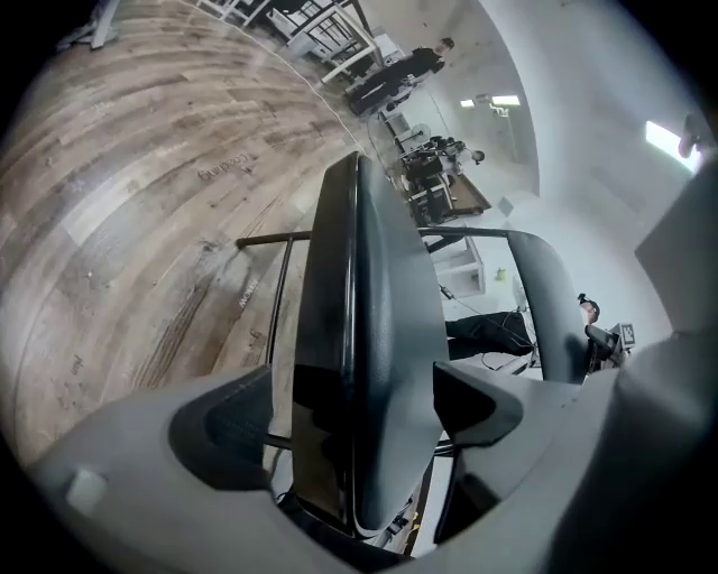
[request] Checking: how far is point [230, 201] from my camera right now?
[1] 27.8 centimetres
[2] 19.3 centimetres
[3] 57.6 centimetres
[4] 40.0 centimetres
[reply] [4] 40.0 centimetres
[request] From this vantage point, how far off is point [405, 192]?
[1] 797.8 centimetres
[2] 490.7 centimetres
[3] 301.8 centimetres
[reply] [3] 301.8 centimetres
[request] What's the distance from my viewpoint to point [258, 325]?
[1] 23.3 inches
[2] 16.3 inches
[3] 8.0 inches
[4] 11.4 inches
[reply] [2] 16.3 inches
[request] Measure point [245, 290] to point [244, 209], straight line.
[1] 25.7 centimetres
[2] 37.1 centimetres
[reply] [1] 25.7 centimetres
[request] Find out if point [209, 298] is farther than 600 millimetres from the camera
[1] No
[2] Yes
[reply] [1] No
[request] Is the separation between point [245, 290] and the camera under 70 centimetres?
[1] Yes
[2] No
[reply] [1] Yes
